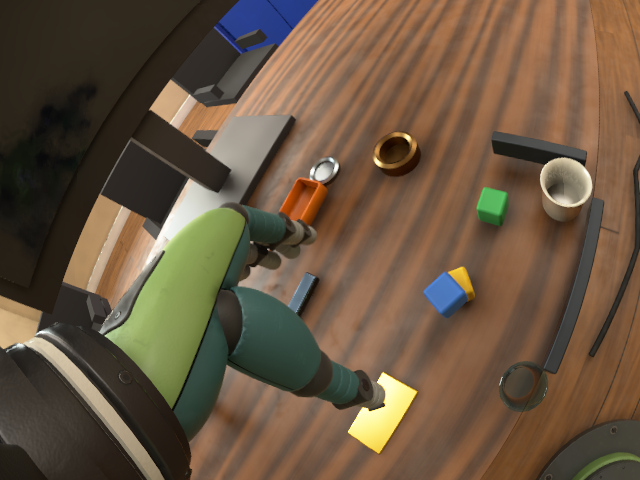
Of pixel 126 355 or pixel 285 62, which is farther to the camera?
pixel 285 62

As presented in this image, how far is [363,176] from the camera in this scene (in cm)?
46.8

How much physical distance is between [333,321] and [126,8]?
60.1cm

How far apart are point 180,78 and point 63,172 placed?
64.51 inches

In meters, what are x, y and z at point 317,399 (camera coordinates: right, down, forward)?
(-0.003, 0.205, 0.368)

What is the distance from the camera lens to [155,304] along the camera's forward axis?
0.08 meters

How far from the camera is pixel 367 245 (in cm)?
41.9

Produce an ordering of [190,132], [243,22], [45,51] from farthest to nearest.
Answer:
[190,132] > [243,22] > [45,51]

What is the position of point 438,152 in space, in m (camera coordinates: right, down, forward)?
(0.168, -0.124, 0.411)

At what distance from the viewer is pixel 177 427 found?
6.1 centimetres

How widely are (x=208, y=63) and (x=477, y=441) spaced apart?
2.22m

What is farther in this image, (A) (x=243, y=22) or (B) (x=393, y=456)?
(A) (x=243, y=22)

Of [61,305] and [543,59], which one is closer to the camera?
[543,59]

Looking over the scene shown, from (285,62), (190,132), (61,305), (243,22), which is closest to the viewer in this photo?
(285,62)

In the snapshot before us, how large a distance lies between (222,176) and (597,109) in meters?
0.69

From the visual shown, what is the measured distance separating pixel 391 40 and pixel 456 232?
0.48m

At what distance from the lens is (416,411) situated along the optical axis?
0.980 feet

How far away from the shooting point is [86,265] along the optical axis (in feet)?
9.52

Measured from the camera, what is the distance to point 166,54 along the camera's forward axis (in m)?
0.45

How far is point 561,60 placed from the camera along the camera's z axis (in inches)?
13.29

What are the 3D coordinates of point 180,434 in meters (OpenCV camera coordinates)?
(-0.034, 0.047, 0.061)

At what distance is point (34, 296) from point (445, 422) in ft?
2.14

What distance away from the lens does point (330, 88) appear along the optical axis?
2.002ft
